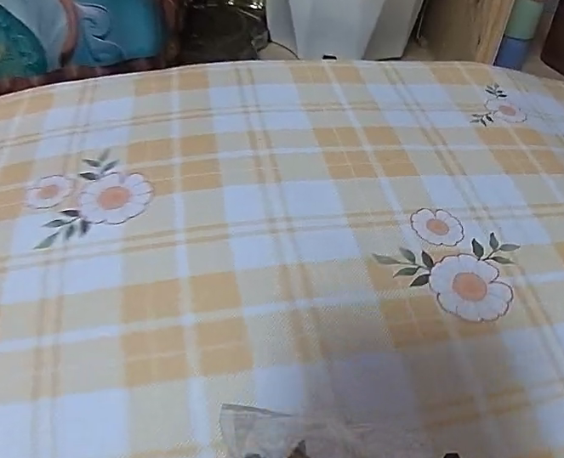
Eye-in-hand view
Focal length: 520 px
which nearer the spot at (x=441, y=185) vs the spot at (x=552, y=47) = spot at (x=441, y=185)
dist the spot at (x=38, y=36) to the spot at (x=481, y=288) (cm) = 33
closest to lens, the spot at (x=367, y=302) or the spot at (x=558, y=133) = spot at (x=367, y=302)
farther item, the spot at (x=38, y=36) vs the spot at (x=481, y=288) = spot at (x=38, y=36)
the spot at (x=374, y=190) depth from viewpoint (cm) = 27
